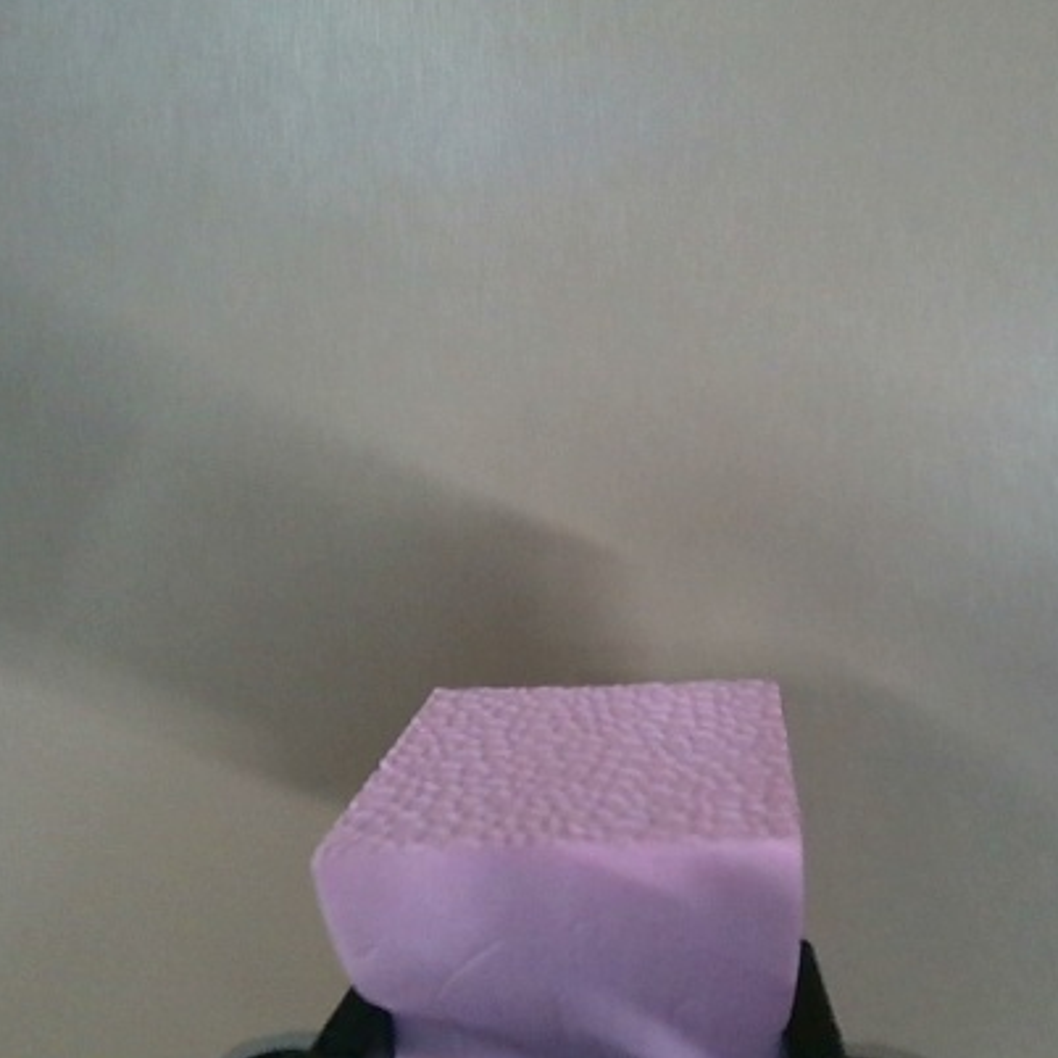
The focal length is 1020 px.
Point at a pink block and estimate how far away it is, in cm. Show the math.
Pixel: (556, 880)
Opposite edges: (352, 979), (797, 964)
Size in the image = sqrt((797 - 352)^2 + (979 - 964)^2) = 445 px
Physical size: about 5.6 cm
Depth = focal length * physical size / size in the image = 1020 * 5.6 / 445 = 12.8 cm
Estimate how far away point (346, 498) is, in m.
0.222
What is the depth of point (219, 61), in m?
0.195
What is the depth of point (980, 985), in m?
0.261
